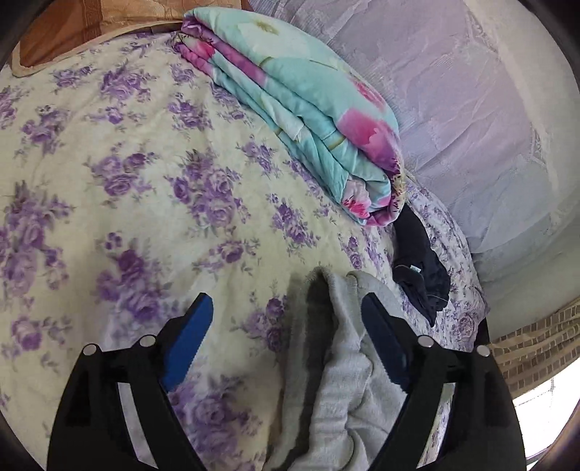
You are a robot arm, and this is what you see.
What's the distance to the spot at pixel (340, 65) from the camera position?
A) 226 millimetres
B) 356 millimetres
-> B
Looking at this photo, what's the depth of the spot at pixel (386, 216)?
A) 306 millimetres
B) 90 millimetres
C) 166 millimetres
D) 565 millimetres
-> A
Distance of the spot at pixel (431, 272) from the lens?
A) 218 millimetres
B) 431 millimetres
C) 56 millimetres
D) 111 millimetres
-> B
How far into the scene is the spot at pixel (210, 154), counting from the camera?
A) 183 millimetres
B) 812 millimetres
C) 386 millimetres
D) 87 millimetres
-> A
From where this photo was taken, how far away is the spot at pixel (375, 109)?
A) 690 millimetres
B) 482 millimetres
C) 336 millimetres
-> C
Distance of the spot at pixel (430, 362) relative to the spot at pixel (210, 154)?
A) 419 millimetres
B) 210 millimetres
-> B
